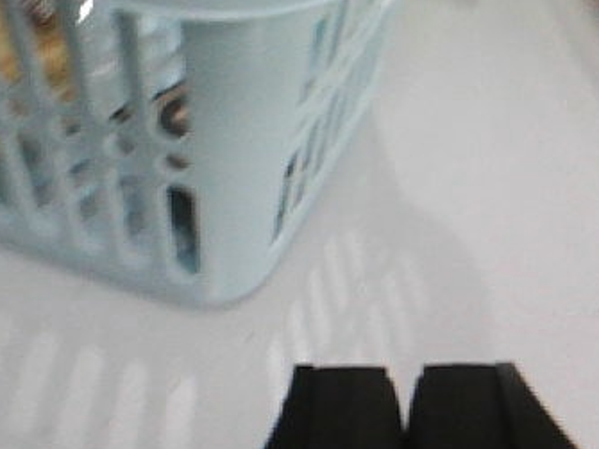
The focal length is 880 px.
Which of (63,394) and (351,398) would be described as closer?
(351,398)

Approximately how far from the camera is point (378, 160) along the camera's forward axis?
42.7 cm

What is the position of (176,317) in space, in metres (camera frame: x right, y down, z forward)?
(-0.049, 0.037, 0.362)

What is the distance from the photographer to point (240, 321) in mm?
362

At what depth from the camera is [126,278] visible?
1.172 feet

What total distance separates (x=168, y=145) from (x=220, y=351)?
0.341ft

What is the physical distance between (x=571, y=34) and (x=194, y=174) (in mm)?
303

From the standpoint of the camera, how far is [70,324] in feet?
1.175

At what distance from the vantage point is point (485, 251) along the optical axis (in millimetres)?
392

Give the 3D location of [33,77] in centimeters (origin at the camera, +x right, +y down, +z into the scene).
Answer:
(-8.1, -4.5, 28.1)

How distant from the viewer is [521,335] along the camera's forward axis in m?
0.363

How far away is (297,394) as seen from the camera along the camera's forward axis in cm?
10.6

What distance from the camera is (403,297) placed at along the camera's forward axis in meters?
0.374

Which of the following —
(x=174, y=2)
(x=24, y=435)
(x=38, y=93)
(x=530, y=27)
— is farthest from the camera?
(x=530, y=27)

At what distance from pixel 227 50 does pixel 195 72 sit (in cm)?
1.3

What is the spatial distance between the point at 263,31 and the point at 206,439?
0.158 metres

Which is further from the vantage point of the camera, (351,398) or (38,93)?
(38,93)

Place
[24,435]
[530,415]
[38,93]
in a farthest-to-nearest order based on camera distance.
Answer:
[24,435], [38,93], [530,415]

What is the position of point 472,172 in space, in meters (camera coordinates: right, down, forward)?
(0.085, -0.025, 0.425)

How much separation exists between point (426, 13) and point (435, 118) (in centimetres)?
9.2

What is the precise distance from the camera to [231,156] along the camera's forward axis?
28.2 centimetres

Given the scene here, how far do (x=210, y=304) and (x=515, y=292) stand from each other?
0.429ft

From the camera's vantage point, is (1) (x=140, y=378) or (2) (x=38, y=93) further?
(1) (x=140, y=378)
